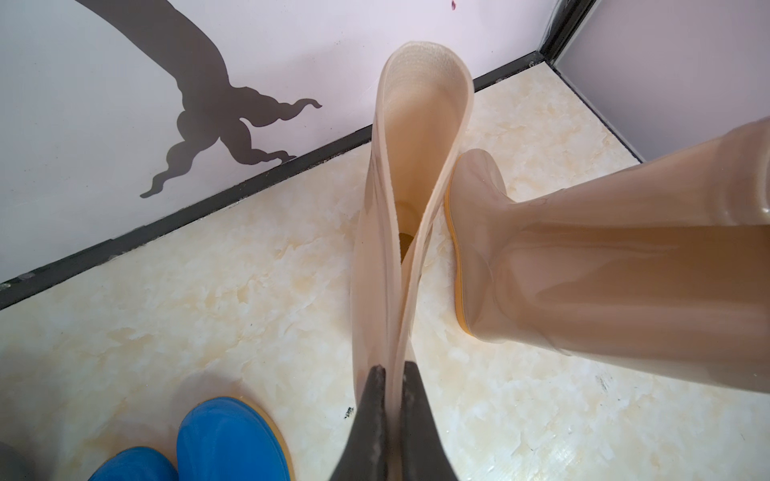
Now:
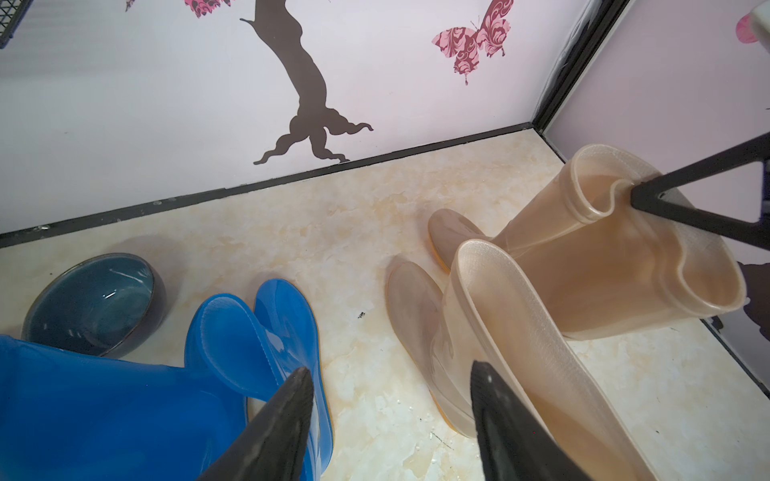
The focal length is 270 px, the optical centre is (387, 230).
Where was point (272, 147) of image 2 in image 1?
[163, 167]
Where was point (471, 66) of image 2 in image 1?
out of view
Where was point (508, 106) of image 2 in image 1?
[511, 32]
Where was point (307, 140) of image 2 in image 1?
[218, 143]
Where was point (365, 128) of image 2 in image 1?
[307, 105]
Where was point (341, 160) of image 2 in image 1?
[283, 159]
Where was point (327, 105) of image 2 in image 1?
[233, 83]
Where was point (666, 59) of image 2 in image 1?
out of view
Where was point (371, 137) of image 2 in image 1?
[321, 116]
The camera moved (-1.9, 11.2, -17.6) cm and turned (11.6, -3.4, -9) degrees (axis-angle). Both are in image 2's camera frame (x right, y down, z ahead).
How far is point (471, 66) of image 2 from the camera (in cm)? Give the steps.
In image 1: out of view, so can't triangulate
Estimated depth ≈ 57.8 cm
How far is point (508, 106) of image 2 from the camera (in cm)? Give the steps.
In image 1: (511, 32)
Lens distortion: small, but non-square pixels can throw off triangulation
Estimated depth ≈ 70.5 cm
